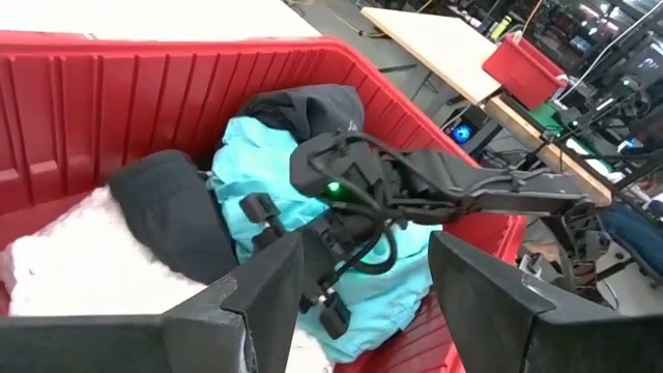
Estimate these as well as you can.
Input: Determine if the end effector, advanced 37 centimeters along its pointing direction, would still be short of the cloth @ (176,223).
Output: No
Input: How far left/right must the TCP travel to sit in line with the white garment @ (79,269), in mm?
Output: Approximately 262 millimeters to the left.
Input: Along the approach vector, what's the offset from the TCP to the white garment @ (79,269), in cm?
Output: 18.2 centimeters.
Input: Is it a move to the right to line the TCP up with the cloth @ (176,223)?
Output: No
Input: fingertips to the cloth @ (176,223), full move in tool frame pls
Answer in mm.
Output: Go 180 millimeters to the left, 100 millimeters down and 227 millimeters forward.
